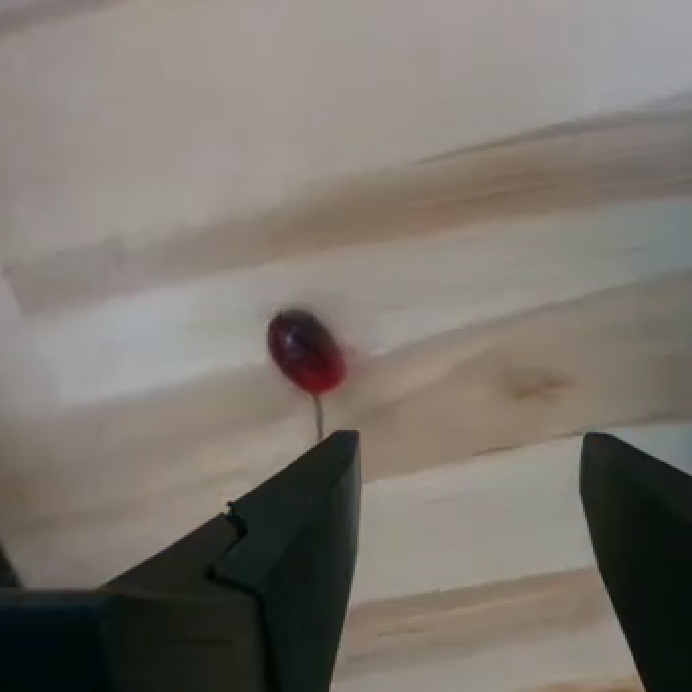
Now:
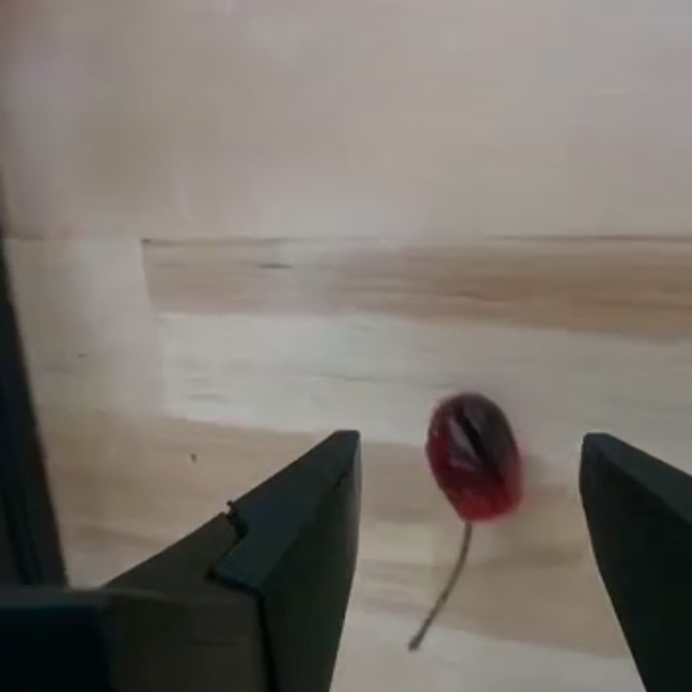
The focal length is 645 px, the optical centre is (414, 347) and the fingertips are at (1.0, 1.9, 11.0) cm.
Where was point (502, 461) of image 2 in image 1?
[325, 350]
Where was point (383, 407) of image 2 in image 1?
[232, 341]
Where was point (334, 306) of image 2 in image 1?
[176, 278]
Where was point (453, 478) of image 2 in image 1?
[294, 371]
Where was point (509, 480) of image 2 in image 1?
[334, 362]
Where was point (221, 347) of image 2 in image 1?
[95, 336]
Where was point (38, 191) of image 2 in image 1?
out of view
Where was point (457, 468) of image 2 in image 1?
[294, 362]
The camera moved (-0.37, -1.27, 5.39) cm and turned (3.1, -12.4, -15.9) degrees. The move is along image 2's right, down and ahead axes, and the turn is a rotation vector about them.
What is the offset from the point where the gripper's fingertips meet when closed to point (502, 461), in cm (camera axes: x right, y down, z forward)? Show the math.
Same point in image 1: (325, 350)
Lens distortion: small
Corrected for the turn = (325, 350) rotated by (-3.1, 12.4, 15.9) degrees = (461, 379)
Shift in y = 379 - 461 = -82 px
Pixels from centre = 379 - 347 = 32 px
Depth = (focal length * move down - pixels from centre * move ahead) / shift = (645 * (-1.27) - 32 * 5.39) / (-82) = (-819.15 - 172.48) / (-82) = -991.63 / (-82) = 12.1 cm
Right of the camera = (x - centre x) * depth / focal length = (502 - 414) * 12.1 / 645 = 1.7 cm
Down from the camera = (y - centre y) * depth / focal length = (461 - 347) * 12.1 / 645 = 2.1 cm
Offset = (right, down, depth) - fingertips = (1.7, 2.1, 12.1) - (1.0, 1.9, 11.0) = (0.7, 0.2, 1.1) cm
Would closing now pinch that exact spot? maybe
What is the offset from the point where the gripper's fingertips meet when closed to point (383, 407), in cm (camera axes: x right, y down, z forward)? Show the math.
Same point in image 1: (232, 341)
Lens distortion: small
Corrected for the turn = (232, 341) rotated by (-3.1, 12.4, 15.9) degrees = (378, 346)
Shift in y = 346 - 407 = -61 px
Pixels from centre = 346 - 347 = -1 px
Depth = (focal length * move down - pixels from centre * move ahead) / shift = (645 * (-1.27) - (-1) * 5.39) / (-61) = (-819.15 - (-5.39)) / (-61) = -813.76 / (-61) = 13.3 cm
Right of the camera = (x - centre x) * depth / focal length = (383 - 414) * 13.3 / 645 = -0.6 cm
Down from the camera = (y - centre y) * depth / focal length = (407 - 347) * 13.3 / 645 = 1.2 cm
Offset = (right, down, depth) - fingertips = (-0.6, 1.2, 13.3) - (1.0, 1.9, 11.0) = (-1.6, -0.7, 2.3) cm
Would closing now pinch that exact spot? no
